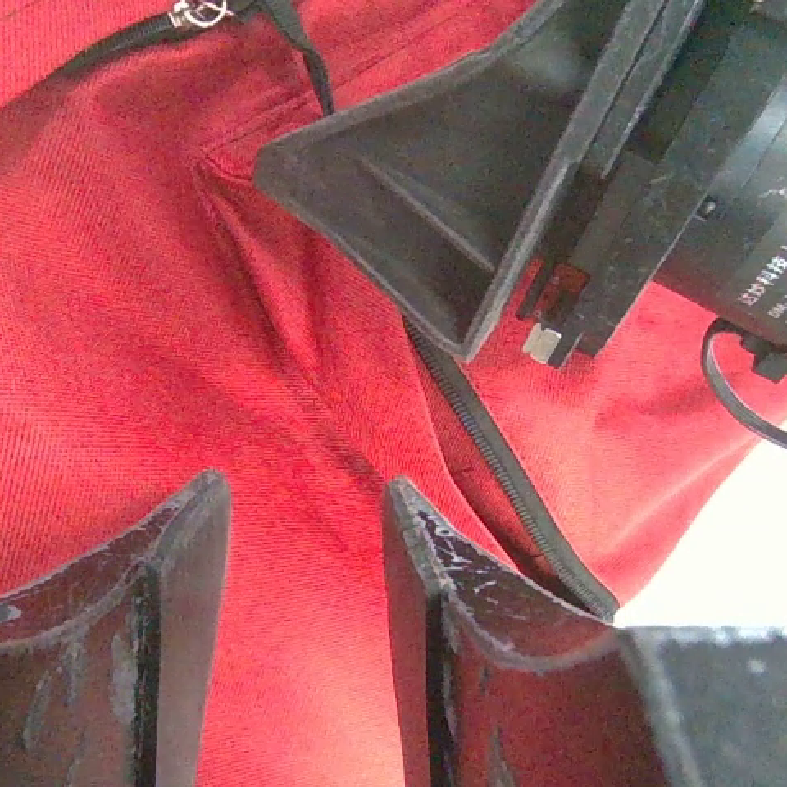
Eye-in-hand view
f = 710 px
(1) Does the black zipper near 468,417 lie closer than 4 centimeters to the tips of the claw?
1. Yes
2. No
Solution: 2.
